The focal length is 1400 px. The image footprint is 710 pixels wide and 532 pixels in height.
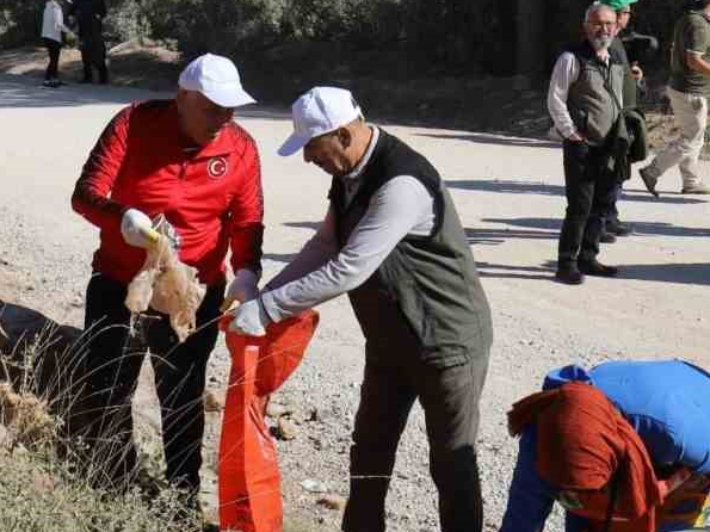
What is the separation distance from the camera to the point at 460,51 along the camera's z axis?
18438mm

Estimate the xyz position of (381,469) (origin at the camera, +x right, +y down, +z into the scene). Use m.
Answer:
(0.08, 0.67, 4.80)

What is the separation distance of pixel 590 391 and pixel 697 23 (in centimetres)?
785

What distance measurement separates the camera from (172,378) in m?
5.13

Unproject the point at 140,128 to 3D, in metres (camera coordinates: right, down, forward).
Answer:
(-0.79, -0.51, 5.12)

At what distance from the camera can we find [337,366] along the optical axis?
7.44m

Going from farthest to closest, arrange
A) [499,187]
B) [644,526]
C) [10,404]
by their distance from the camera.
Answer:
[499,187]
[10,404]
[644,526]

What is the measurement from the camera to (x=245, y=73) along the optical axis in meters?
20.1

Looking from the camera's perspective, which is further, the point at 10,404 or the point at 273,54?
the point at 273,54

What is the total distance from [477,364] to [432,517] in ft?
4.26

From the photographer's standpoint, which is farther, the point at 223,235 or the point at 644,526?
the point at 223,235

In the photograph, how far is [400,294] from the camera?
4.46 m

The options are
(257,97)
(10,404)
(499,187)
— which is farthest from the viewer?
(257,97)

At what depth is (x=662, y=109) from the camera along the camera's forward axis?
15.3 m

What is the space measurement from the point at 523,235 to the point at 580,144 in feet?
5.76

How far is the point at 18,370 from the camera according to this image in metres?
6.05

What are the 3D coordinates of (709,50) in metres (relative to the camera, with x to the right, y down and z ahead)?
(2.72, -1.66, 10.86)

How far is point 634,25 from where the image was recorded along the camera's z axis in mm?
17095

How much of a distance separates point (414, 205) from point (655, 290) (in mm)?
4778

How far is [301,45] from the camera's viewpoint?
65.6ft

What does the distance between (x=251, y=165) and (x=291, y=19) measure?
15365 millimetres

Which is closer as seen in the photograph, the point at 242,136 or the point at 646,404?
the point at 646,404

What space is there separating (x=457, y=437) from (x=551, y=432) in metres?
1.12
